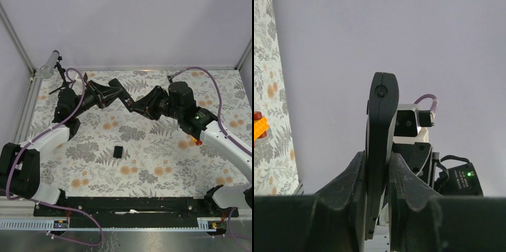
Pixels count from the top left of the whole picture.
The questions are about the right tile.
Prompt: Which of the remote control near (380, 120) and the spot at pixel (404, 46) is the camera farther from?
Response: spot at pixel (404, 46)

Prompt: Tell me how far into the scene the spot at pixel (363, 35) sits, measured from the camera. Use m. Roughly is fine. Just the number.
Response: 0.76

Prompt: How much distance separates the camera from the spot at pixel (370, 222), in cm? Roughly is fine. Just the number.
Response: 13

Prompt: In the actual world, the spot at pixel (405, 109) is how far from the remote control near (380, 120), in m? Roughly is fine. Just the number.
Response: 0.21

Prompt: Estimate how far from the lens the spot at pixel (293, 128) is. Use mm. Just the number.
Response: 816

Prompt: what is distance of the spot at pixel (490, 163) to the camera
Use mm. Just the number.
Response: 859

